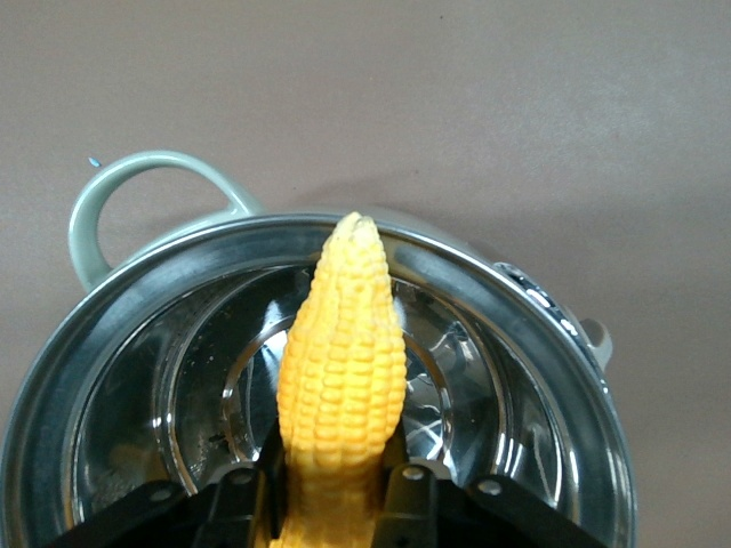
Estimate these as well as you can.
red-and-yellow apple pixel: Not in this picture
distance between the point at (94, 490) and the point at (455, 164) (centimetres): 25.0
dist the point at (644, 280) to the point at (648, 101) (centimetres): 10.9
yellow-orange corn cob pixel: (344, 378)
